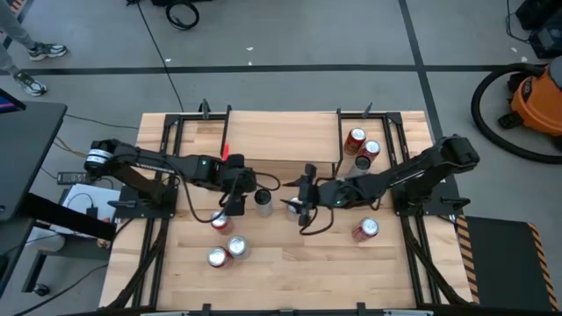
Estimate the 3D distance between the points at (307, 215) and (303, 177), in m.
0.110
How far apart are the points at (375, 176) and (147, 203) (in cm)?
70.5
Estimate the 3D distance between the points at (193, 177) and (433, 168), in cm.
57.0
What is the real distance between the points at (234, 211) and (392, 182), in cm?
44.6
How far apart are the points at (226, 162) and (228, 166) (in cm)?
1.3
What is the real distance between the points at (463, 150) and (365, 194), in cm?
25.2
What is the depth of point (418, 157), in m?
0.681
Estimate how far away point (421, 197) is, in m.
0.897
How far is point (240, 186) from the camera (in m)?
0.715
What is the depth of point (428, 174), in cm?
81.4
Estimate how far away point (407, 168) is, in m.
0.692
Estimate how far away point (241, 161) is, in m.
0.857
